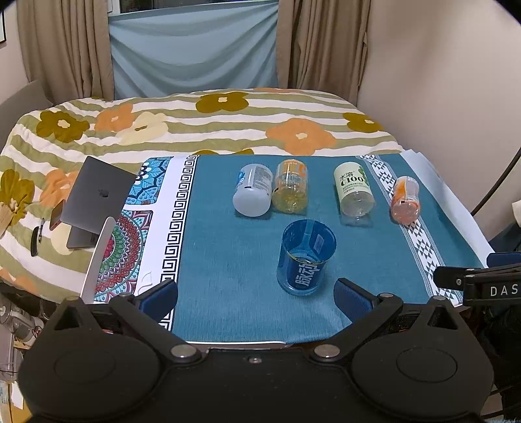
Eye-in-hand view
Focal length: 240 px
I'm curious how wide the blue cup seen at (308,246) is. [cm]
5.3 cm.
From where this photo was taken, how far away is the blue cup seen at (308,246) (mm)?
319 mm.
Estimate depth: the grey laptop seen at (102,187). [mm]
630 mm.
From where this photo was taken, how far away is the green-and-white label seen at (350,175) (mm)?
395 mm.
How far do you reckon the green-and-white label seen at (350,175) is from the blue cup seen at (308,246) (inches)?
6.6 in.
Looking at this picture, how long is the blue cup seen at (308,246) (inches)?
4.0 in.
